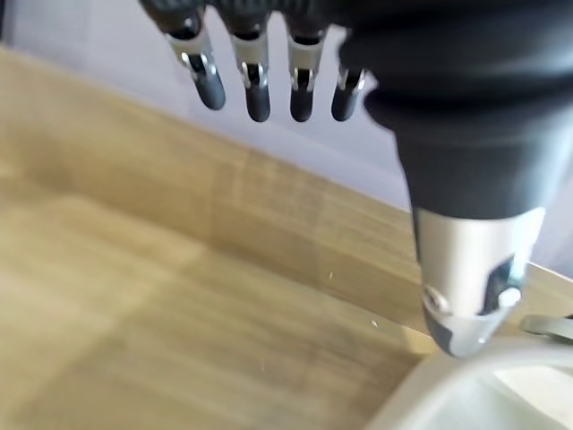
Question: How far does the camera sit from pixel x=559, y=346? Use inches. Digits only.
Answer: 4.8

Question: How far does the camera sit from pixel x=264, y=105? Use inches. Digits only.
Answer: 6.7

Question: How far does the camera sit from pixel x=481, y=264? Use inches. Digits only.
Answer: 2.8

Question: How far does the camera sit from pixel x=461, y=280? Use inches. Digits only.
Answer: 3.0

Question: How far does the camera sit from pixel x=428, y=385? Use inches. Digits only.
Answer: 5.3

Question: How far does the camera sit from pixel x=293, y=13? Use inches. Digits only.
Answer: 3.0

